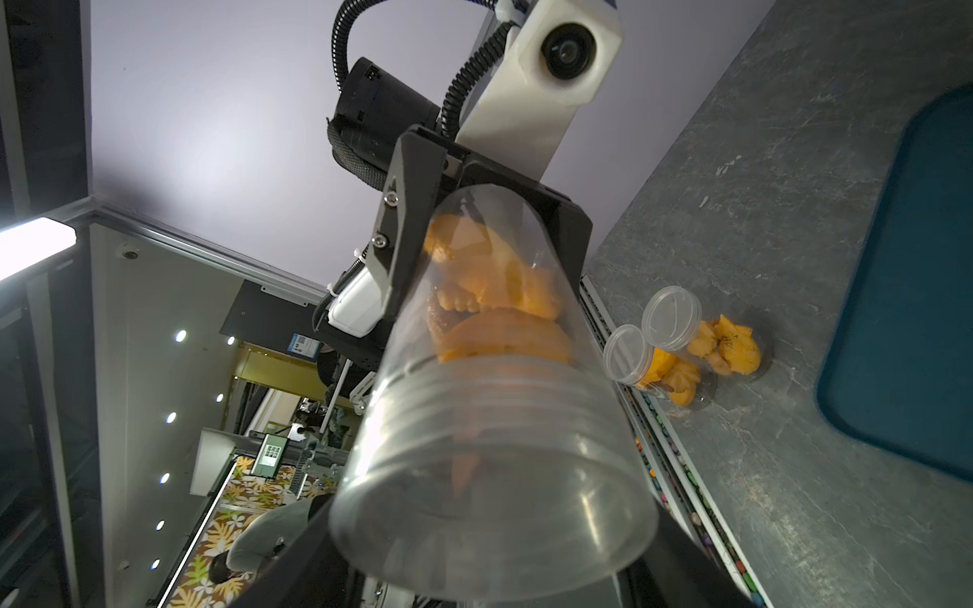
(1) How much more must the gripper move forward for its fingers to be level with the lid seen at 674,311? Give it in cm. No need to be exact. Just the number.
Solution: 25
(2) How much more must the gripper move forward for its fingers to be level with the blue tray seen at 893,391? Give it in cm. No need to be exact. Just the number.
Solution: 15
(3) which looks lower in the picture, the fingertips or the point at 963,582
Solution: the point at 963,582
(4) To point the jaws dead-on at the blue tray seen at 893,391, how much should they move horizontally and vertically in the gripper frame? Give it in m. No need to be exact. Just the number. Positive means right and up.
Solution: (0.32, -0.10)
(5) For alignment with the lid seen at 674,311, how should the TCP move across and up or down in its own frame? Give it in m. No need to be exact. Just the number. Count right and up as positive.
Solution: (0.19, -0.08)
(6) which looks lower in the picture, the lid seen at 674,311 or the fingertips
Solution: the fingertips
